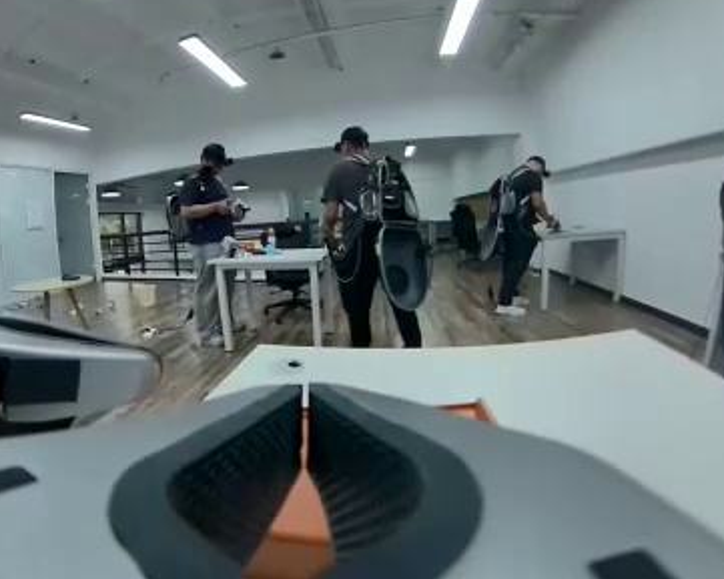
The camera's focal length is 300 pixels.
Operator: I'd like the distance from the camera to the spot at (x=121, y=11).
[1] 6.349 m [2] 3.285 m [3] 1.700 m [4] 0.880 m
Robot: 3
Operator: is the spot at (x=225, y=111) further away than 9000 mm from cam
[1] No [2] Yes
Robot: 1
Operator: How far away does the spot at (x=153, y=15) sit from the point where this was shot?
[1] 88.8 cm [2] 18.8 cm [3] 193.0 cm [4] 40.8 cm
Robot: 3
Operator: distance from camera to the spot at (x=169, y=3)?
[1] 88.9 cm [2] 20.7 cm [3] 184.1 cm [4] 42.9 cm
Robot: 3
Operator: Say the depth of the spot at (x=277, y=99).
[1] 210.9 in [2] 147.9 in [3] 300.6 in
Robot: 2
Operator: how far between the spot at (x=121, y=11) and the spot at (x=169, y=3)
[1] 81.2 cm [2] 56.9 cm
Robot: 2
